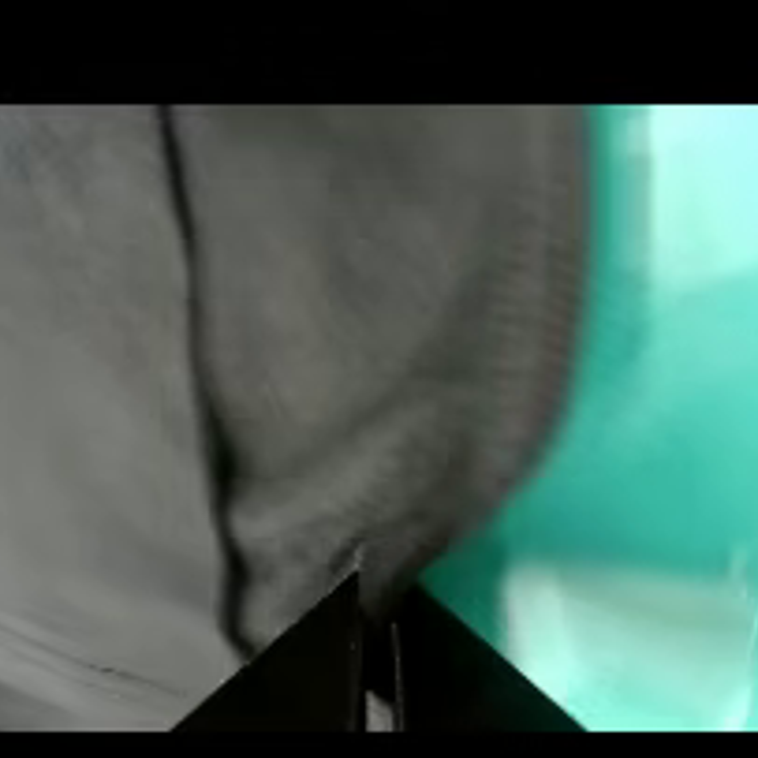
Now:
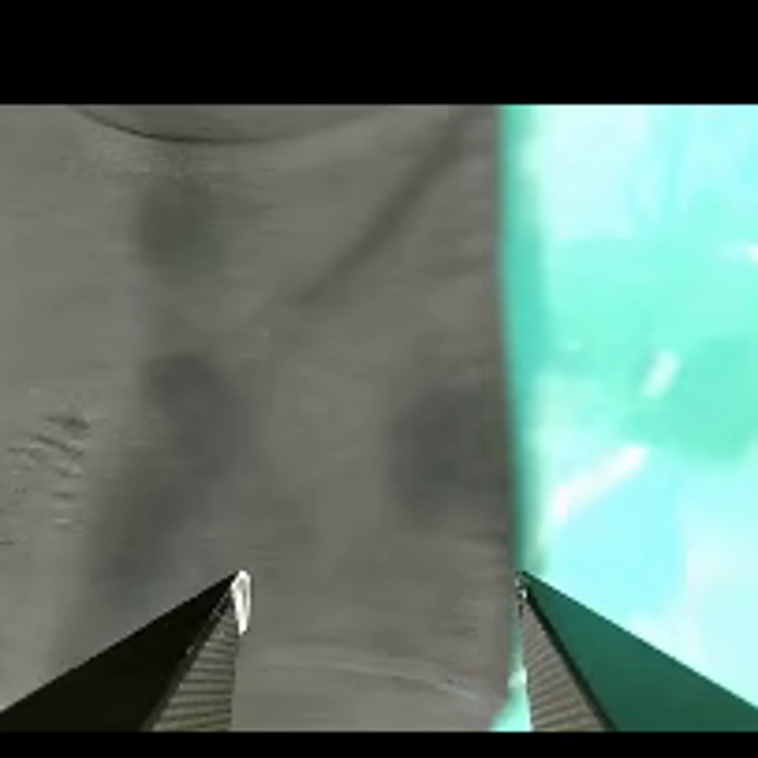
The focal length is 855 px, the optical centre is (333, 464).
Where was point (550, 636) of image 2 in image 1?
on the gripper
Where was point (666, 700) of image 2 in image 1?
on the gripper
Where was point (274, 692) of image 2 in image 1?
out of view
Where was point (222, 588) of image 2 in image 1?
on the gripper
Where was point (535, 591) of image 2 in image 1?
on the gripper
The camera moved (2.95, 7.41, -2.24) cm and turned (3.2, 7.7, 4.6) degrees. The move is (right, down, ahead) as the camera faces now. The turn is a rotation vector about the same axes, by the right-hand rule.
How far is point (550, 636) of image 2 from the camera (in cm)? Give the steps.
In image 1: it moves with the camera, so can't triangulate
Estimated depth ≈ 14.0 cm
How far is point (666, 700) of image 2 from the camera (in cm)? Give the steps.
In image 1: it moves with the camera, so can't triangulate
Estimated depth ≈ 11.0 cm
